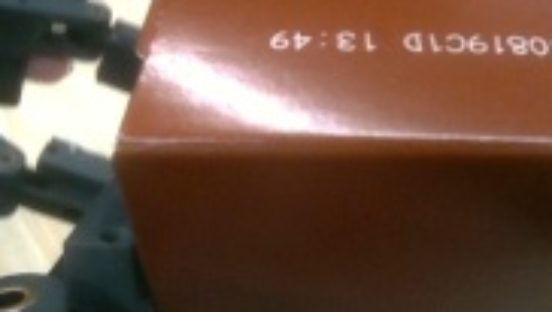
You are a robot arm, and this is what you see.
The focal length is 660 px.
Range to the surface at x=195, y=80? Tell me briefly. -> The surface at x=195, y=80 appears at a camera distance of 6.2 cm.
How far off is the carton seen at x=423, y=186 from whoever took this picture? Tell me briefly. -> In camera coordinates, the carton seen at x=423, y=186 has a depth of 5.8 cm.
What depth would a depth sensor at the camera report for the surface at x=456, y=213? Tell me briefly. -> From the lens, the surface at x=456, y=213 is about 6.0 cm away.
